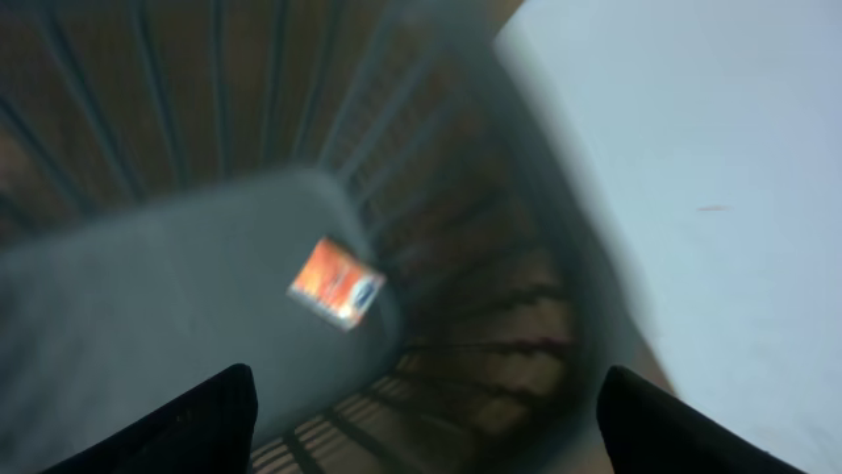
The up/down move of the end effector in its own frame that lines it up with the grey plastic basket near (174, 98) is three centimetres up.
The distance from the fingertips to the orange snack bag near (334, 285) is thirty-two centimetres.
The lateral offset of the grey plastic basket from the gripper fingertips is sixteen centimetres to the left.
